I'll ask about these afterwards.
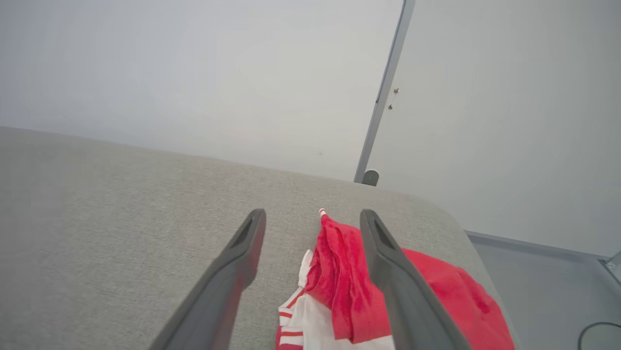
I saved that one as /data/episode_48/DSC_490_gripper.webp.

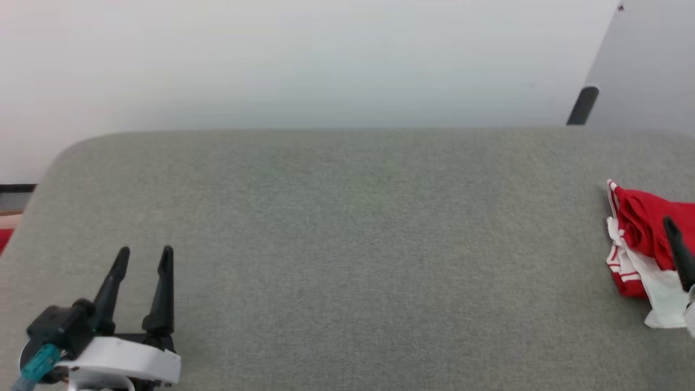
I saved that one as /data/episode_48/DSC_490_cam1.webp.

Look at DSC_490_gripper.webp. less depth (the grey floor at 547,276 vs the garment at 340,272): the garment
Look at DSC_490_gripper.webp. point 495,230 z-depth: 79.1 cm
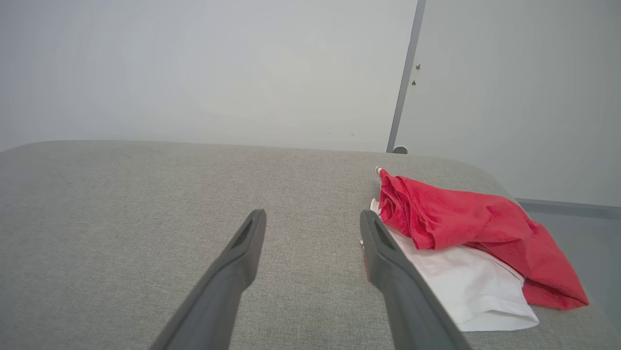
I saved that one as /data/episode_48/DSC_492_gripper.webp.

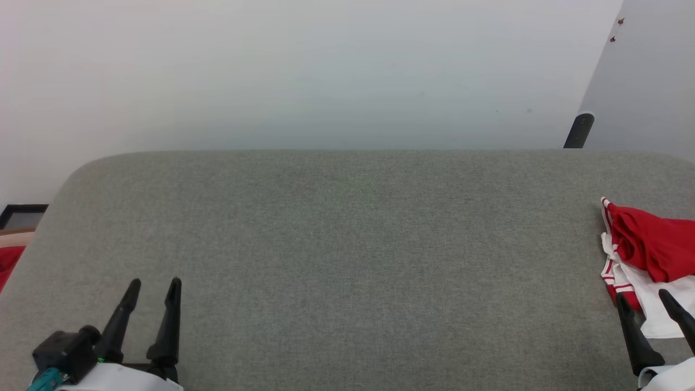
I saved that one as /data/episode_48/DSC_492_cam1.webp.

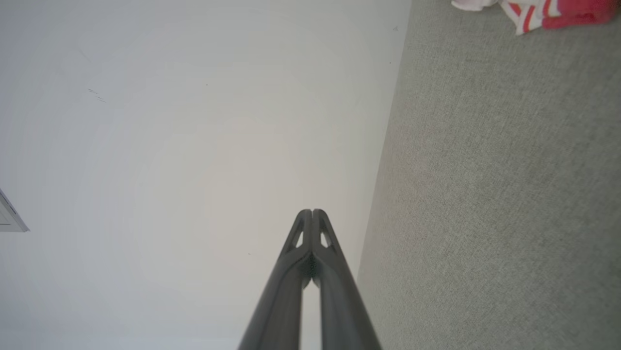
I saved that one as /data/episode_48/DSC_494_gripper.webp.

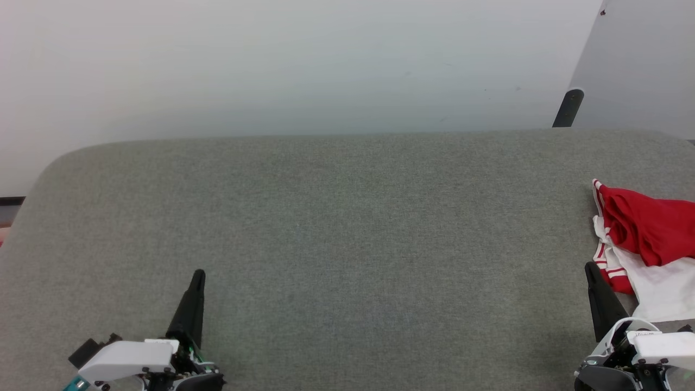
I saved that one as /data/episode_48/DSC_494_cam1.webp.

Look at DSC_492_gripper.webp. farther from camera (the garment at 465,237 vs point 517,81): point 517,81
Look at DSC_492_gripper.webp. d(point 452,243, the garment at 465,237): 1.5 cm
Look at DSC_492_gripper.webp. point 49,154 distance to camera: 47.2 cm
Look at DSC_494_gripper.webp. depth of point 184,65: 50.7 cm
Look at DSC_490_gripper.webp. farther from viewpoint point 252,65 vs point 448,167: point 448,167
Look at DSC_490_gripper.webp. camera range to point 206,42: 49.1 cm
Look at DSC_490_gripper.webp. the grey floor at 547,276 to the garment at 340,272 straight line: 87.3 cm
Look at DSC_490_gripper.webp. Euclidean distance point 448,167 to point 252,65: 59.9 cm
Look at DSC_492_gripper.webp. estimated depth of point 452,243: 24.3 cm
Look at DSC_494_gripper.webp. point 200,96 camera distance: 53.9 cm
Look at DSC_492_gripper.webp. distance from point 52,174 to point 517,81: 104.6 cm
